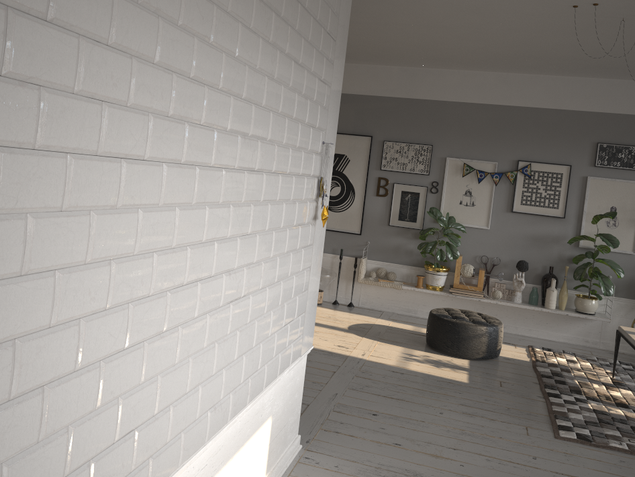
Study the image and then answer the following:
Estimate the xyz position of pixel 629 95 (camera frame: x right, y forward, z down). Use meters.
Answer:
(3.46, 6.52, -1.59)

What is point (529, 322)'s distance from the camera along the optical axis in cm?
699

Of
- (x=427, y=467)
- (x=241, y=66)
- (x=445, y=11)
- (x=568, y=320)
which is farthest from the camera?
(x=568, y=320)

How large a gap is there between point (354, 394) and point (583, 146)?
414cm

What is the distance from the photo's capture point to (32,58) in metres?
1.05

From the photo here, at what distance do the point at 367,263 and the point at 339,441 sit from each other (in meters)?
3.91

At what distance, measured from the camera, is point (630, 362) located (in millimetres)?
6351

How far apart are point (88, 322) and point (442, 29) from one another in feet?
15.4

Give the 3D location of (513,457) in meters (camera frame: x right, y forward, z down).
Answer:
(1.19, 3.75, 1.32)

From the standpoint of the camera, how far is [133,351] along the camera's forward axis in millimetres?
1550

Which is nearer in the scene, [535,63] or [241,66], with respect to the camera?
[241,66]

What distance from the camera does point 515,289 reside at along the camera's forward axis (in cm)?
682

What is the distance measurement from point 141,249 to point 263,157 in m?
0.84

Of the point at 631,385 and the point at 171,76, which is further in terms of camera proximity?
the point at 631,385

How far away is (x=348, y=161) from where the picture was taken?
7381mm

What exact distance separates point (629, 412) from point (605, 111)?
3.41m

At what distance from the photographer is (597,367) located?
590 cm

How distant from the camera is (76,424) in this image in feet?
4.49

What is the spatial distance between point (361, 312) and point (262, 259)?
16.0 feet

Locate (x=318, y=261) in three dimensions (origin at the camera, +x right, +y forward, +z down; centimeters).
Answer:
(1, 331, 12)

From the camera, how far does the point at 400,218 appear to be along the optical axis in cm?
727

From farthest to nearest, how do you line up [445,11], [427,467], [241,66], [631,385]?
[631,385]
[445,11]
[427,467]
[241,66]

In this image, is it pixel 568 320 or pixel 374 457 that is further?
pixel 568 320
